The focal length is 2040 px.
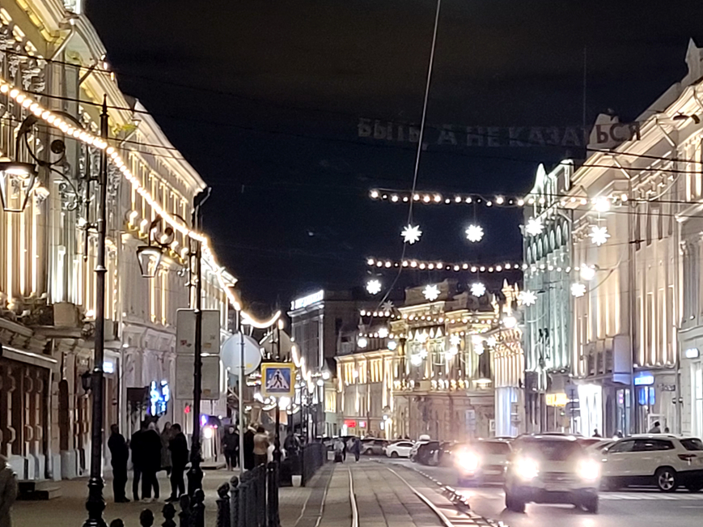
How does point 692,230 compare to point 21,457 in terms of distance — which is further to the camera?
point 692,230

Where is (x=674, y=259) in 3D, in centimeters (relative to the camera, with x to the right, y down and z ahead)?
(1257, -15, 7874)

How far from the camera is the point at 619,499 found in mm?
50671

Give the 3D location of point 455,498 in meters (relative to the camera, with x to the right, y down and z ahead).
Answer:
(2.46, 5.53, 48.09)

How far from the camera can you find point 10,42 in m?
52.7

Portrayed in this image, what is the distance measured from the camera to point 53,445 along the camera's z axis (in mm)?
62060

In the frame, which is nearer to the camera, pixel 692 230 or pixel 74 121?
pixel 74 121

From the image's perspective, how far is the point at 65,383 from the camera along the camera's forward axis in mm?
64307

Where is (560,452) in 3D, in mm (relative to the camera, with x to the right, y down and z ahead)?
(4405, 3983, 42896)

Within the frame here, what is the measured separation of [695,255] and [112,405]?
72.7ft

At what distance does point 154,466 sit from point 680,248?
3755cm

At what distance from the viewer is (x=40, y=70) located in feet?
188

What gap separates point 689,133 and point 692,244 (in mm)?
4422

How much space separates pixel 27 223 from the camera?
5746 cm

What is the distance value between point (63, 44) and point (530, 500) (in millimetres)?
25325

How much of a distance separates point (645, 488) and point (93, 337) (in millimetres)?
18444

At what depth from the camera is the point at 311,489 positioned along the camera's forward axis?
60230mm

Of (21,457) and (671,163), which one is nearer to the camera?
(21,457)

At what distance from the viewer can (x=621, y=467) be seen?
2153 inches

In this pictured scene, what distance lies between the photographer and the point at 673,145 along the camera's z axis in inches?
3040

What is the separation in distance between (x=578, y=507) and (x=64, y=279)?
83.0 ft
